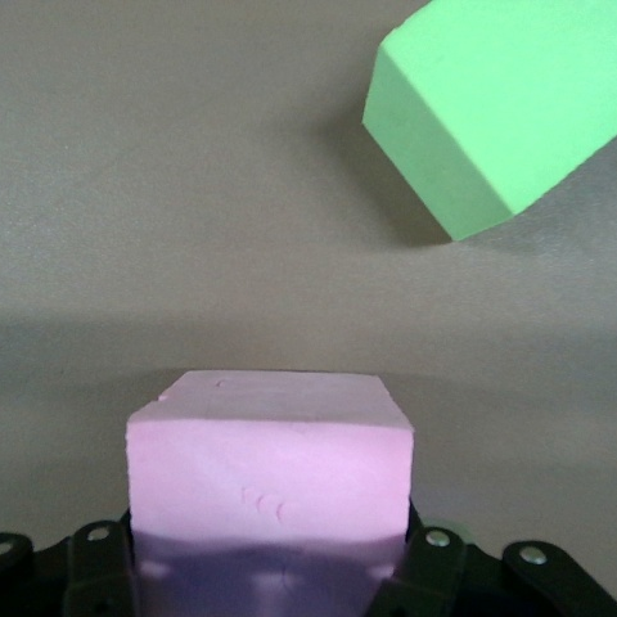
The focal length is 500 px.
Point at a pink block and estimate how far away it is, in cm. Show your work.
Location: (271, 476)
Opposite edges: (130, 494), (409, 494)
Size in the image = 409 - 130 = 279 px
Actual size ≈ 6.1 cm
Depth = focal length · actual size / size in the image = 500 · 6.1 / 279 = 10.9 cm
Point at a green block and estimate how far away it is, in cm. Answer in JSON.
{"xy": [494, 95], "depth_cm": 13.0}
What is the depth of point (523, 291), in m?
0.192
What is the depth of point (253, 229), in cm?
18.9
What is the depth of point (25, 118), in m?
0.184
